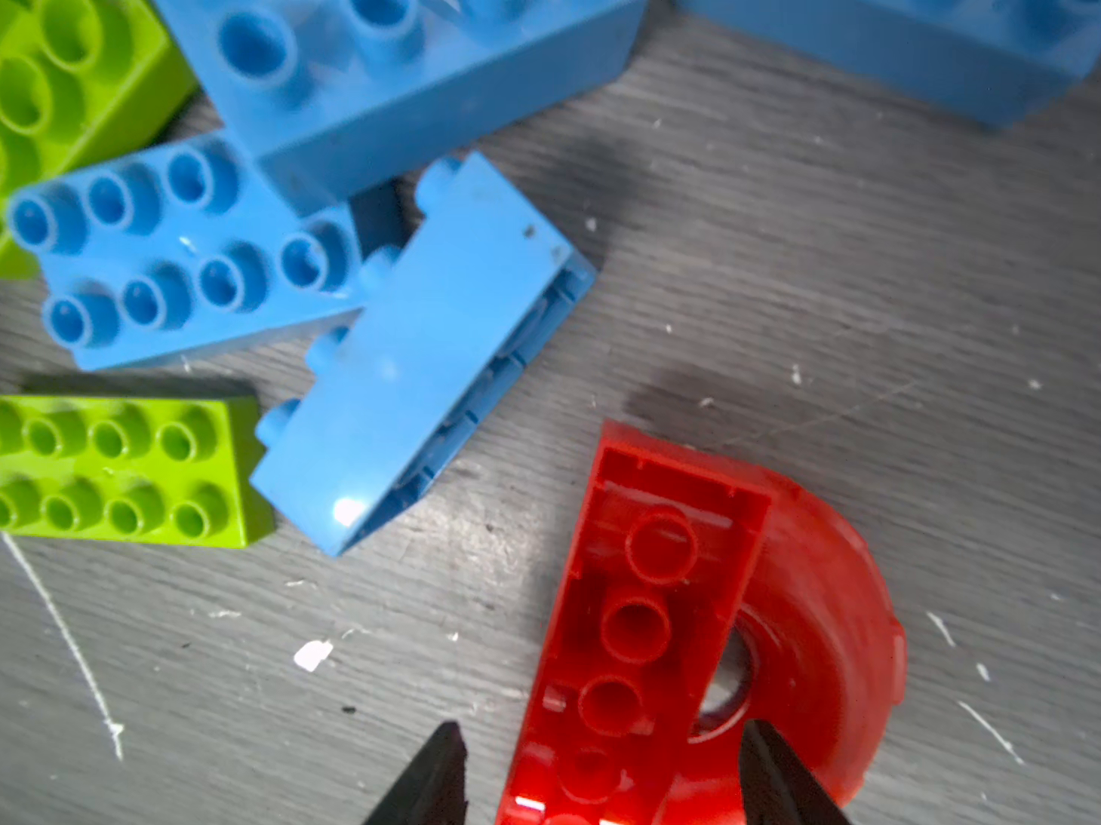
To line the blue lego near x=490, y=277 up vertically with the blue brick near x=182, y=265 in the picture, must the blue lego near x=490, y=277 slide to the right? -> no
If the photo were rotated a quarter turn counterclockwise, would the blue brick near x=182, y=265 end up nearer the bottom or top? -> bottom
